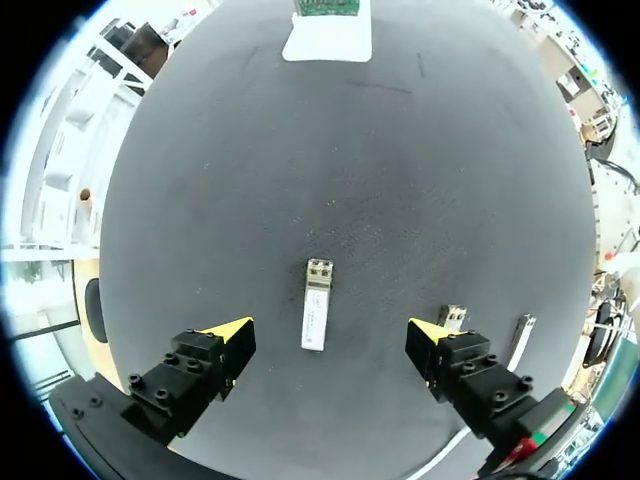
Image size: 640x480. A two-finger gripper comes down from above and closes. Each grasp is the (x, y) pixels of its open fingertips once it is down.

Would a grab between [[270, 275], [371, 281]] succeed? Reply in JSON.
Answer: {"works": true}

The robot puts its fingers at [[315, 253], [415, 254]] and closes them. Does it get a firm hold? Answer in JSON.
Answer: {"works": false, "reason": "slips"}

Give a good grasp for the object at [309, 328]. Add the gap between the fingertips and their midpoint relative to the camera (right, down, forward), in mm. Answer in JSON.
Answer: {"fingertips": [[287, 302], [346, 309]], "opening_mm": 37, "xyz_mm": [-8, 38, 126]}

